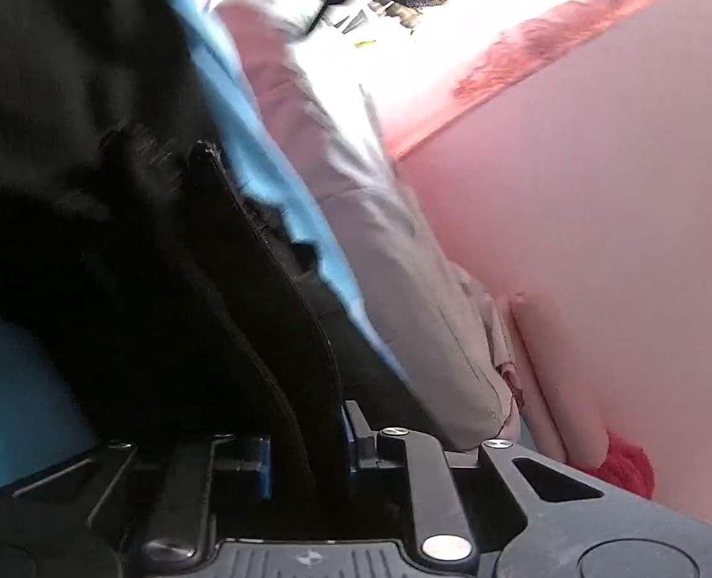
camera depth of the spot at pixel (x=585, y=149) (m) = 1.197
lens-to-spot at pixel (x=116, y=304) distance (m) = 0.101
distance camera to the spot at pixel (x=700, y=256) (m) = 1.038
